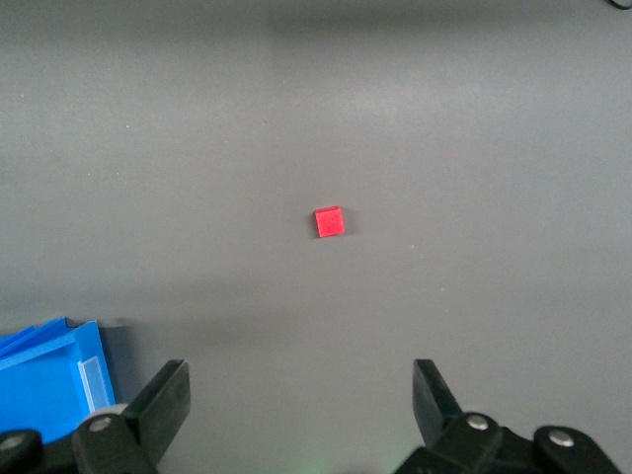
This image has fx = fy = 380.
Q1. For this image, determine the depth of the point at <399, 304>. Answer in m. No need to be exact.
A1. It's about 0.61 metres away.

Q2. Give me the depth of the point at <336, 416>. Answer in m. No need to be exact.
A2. Approximately 0.65 metres.

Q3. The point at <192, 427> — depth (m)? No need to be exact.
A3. Roughly 0.65 metres from the viewpoint.

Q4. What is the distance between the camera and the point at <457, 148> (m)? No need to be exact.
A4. Depth: 0.57 metres.

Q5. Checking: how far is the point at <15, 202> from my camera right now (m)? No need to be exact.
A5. Roughly 0.57 metres from the viewpoint.

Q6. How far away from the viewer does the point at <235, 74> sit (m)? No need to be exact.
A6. It's roughly 0.54 metres from the lens.

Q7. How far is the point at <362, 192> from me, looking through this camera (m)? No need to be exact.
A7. The depth is 0.58 metres.

